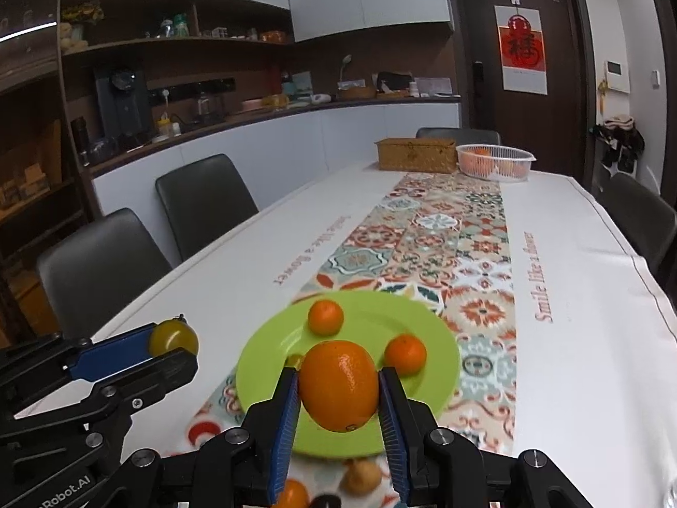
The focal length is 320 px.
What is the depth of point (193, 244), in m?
1.020
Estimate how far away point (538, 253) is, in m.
0.462
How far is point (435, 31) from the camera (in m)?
1.500
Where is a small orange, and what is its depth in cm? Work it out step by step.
Pixel: (404, 352)
Edge pixels: (390, 342), (422, 367)
Size in the image = sqrt((422 - 390)**2 + (367 - 342)**2) = 41 px
True size ~ 3.8 cm
Distance from the camera = focal length * true size / size in the image = 320 * 3.8 / 41 = 29.7 cm
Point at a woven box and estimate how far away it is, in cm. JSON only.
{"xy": [435, 156], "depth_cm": 91.3}
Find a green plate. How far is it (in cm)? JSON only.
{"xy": [375, 317], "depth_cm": 36.3}
